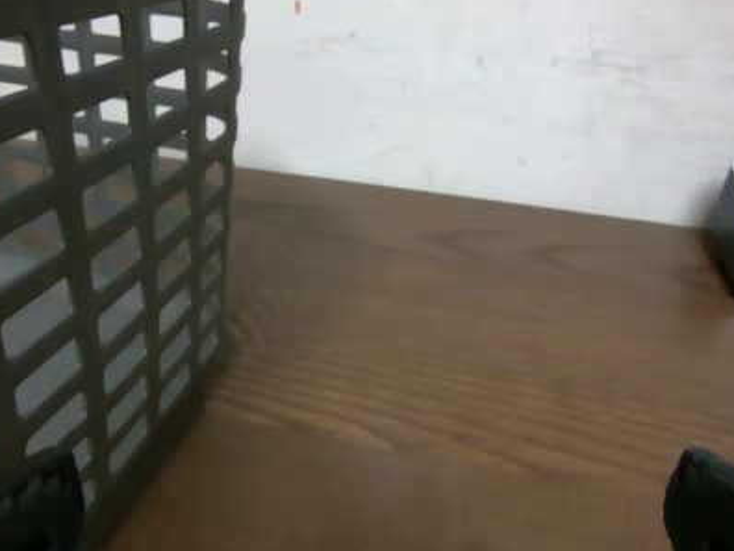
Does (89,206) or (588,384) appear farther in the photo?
(588,384)

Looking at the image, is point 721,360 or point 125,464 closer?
point 125,464

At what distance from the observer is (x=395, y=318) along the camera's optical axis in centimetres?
41.5

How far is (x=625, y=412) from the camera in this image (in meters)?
0.350

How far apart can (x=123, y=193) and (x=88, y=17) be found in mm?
56

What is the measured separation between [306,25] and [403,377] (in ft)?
1.199

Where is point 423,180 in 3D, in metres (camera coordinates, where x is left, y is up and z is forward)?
(-0.058, 0.097, 0.619)

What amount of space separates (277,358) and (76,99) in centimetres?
23.5

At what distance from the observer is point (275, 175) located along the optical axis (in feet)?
2.045

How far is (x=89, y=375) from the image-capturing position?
196 mm

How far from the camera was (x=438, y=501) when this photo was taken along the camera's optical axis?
0.291 meters

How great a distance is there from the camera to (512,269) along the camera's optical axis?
484 mm

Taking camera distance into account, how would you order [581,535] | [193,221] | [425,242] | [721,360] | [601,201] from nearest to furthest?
1. [193,221]
2. [581,535]
3. [721,360]
4. [425,242]
5. [601,201]

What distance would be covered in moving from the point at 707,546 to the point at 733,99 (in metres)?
0.553

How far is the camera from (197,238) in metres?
0.247

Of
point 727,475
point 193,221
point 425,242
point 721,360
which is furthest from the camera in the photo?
point 425,242

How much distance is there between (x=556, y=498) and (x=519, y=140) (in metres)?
0.375

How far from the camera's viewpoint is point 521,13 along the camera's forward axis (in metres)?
0.521

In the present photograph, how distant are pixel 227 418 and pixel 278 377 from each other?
0.042m

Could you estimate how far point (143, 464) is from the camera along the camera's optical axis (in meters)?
0.267

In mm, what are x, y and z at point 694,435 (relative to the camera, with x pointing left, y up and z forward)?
(-186, -90, 340)

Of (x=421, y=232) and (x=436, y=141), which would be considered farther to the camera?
(x=436, y=141)

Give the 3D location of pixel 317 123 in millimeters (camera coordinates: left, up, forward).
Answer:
(50, 154, 611)
